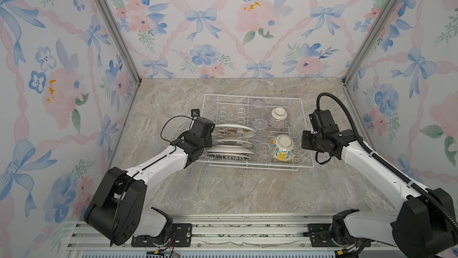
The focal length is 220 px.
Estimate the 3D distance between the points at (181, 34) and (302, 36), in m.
0.58
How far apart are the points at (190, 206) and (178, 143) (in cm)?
31.4
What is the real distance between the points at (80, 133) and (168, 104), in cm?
42.1
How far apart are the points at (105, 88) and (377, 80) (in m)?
1.23
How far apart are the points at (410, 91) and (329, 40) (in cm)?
40.0
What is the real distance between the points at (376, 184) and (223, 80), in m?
0.87
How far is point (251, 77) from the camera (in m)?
1.25
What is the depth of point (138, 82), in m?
1.24
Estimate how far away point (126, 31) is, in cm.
102.6
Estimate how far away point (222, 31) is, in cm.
103.4
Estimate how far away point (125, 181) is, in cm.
47.2
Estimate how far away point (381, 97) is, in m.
0.99
